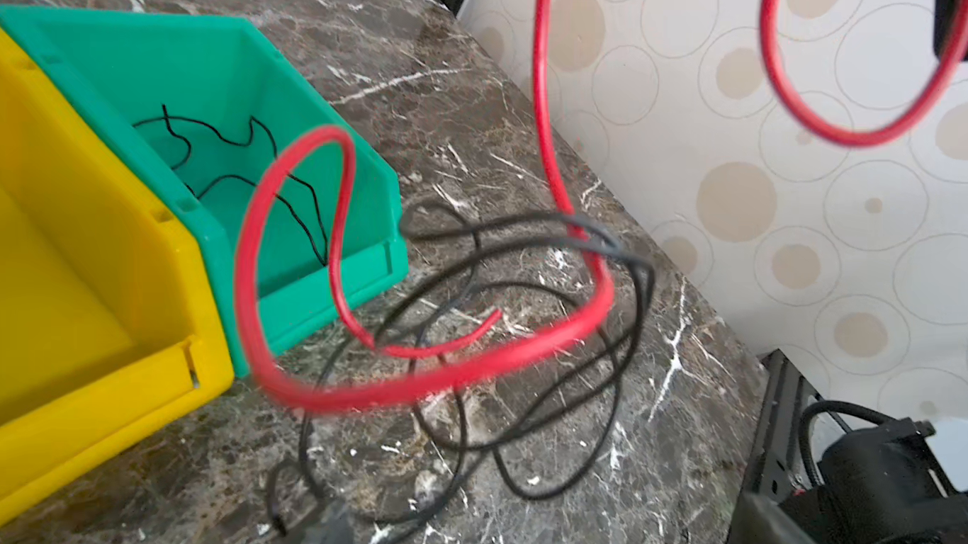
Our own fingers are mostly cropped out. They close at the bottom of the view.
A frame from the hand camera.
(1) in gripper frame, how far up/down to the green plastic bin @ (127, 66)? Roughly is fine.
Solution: Up by 6 cm.
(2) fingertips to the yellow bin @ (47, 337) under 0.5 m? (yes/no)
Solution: Yes.
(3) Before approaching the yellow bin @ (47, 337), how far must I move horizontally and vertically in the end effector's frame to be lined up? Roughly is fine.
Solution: Left by 22 cm; down by 4 cm.
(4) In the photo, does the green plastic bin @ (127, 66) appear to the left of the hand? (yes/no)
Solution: Yes.
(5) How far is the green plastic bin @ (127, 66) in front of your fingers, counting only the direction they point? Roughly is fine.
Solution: 22 cm.
